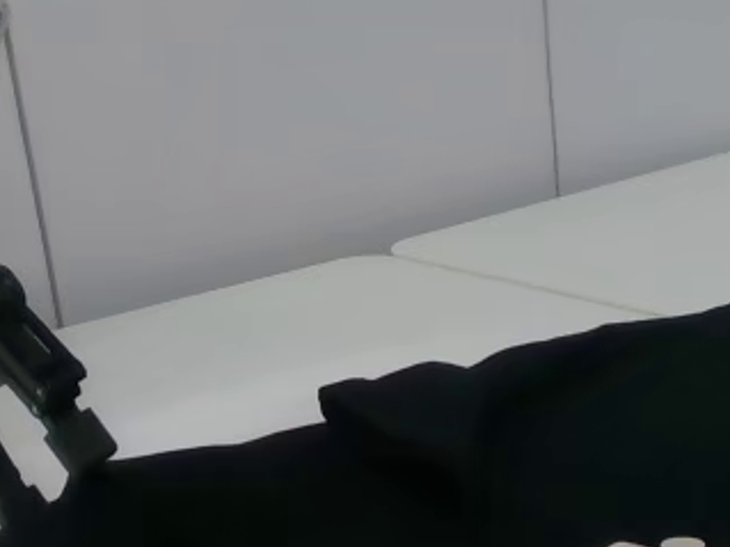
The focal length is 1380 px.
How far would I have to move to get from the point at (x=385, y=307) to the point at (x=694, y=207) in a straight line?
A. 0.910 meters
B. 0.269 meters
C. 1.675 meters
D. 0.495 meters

B.

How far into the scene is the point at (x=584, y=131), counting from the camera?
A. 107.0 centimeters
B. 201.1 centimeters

A.

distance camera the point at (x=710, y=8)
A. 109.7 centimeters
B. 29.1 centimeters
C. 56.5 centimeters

A.

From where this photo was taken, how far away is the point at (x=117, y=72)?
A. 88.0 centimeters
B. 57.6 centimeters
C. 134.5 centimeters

A.

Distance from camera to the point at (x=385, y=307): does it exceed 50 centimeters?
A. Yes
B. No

A.

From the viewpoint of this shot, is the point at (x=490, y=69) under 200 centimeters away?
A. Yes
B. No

A.

